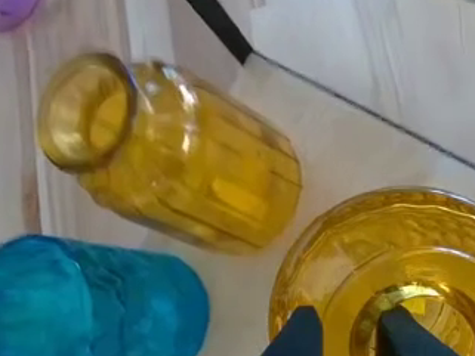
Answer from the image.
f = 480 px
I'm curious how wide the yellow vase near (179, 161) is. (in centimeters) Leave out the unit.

5.3

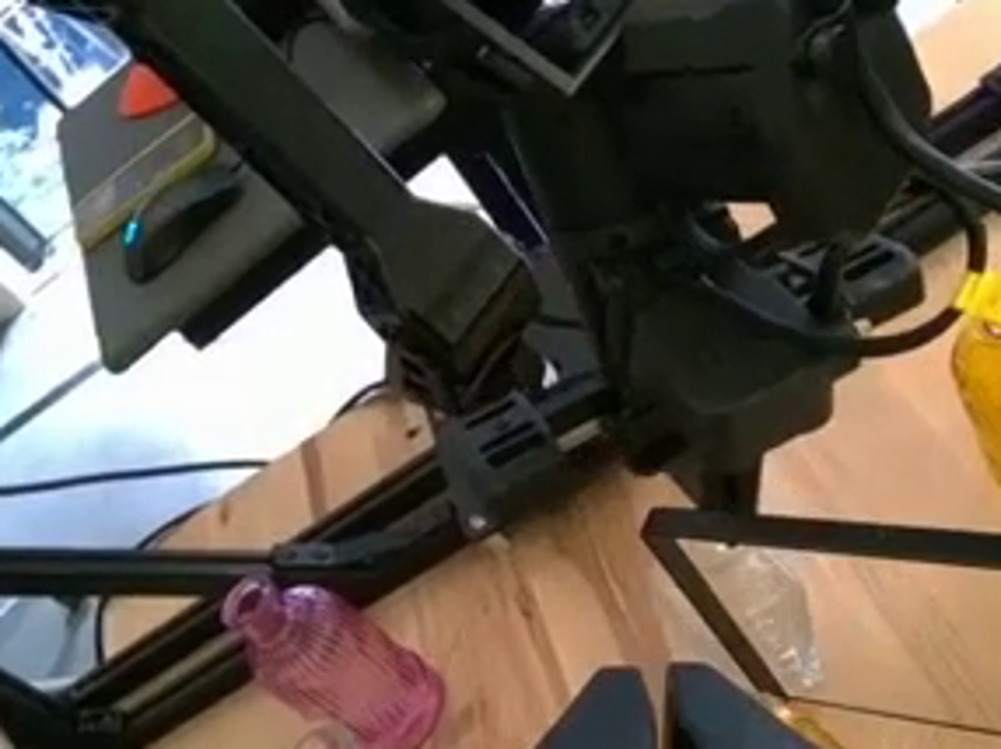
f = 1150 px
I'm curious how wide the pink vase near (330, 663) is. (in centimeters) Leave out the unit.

5.8

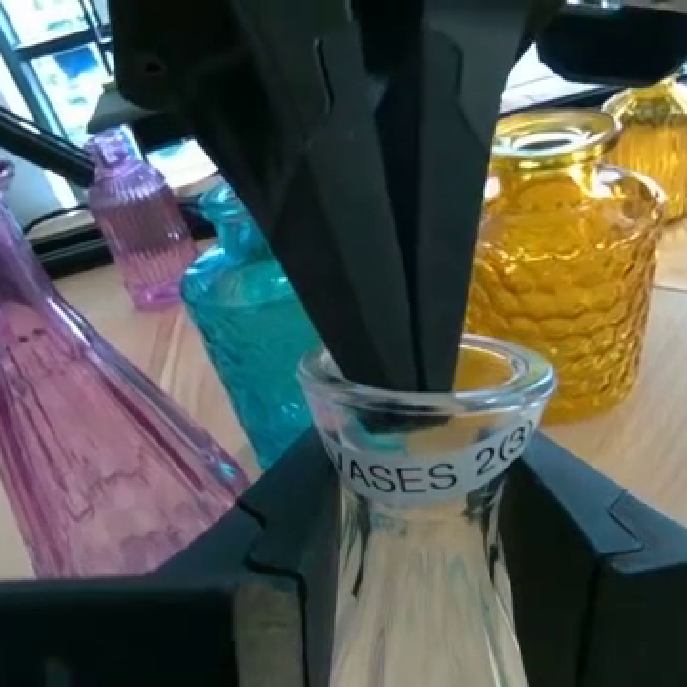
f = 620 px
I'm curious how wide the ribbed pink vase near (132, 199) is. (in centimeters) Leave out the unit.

5.7

